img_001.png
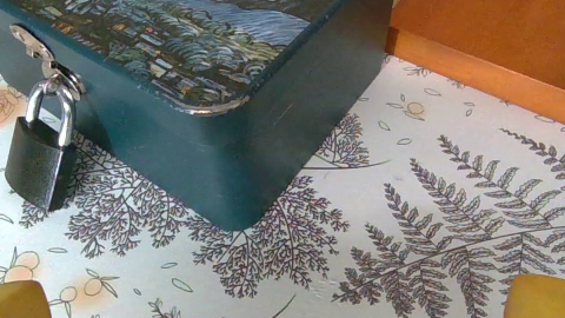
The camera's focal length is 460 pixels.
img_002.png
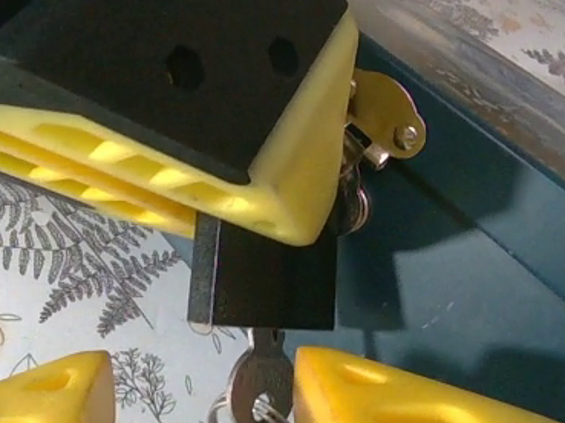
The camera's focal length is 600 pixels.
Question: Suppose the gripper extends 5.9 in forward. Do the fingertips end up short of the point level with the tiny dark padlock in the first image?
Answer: nope

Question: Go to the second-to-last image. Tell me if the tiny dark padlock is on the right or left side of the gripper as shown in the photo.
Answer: left

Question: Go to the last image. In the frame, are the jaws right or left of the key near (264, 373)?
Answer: left

